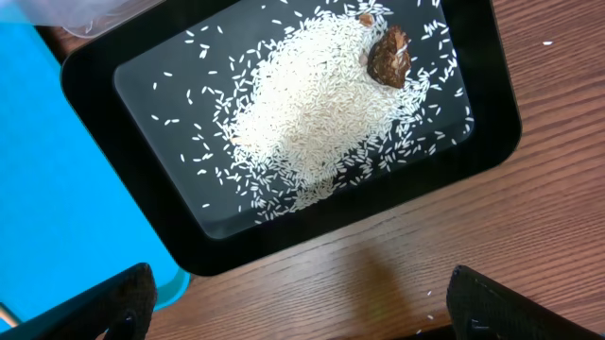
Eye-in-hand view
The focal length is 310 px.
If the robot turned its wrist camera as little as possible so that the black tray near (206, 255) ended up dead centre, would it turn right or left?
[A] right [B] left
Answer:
[B] left
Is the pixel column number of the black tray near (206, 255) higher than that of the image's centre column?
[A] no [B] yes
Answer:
[A] no
